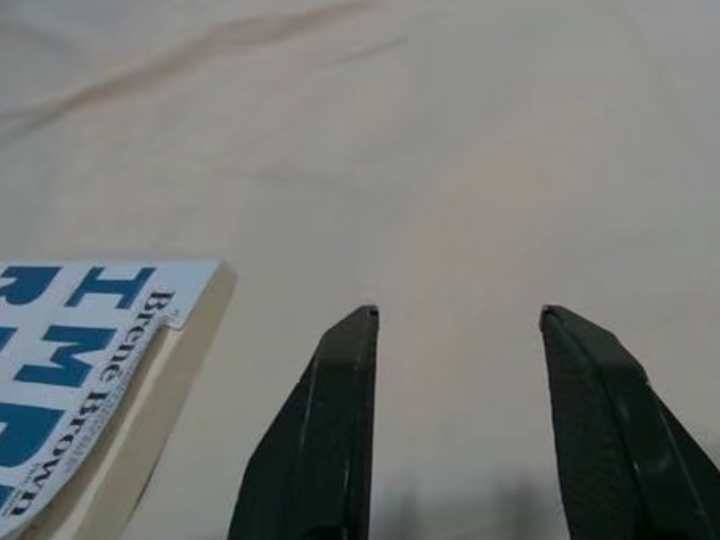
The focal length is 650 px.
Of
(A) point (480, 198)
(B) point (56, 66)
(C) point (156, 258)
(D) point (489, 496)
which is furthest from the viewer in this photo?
(B) point (56, 66)

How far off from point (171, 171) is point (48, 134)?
14.1 centimetres

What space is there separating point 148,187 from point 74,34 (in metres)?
0.277

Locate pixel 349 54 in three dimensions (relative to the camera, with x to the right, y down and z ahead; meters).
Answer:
(-0.006, -0.131, 0.389)

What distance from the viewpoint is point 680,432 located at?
76 millimetres

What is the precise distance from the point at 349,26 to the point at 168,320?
231 mm

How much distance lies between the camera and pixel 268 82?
0.401m

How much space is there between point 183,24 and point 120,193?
18.9 centimetres

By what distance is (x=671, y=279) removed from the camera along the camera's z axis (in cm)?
20.8

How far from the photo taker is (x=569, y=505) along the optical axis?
0.094m

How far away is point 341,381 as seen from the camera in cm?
8.4

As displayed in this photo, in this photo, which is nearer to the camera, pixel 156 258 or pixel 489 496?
pixel 489 496

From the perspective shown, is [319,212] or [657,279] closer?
[657,279]

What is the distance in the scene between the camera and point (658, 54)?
286mm

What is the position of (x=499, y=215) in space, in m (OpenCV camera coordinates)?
(0.056, -0.022, 0.255)

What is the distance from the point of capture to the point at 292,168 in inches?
13.07

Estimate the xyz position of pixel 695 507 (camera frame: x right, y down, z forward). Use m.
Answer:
(0.036, 0.025, 0.067)

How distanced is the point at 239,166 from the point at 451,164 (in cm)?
12.4

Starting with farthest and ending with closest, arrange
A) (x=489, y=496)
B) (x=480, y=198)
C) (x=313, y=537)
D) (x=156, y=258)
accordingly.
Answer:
(x=156, y=258)
(x=480, y=198)
(x=489, y=496)
(x=313, y=537)

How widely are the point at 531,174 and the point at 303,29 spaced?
23.3 cm

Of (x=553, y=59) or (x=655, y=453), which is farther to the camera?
(x=553, y=59)

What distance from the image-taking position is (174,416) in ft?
0.858

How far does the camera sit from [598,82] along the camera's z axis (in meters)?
0.287
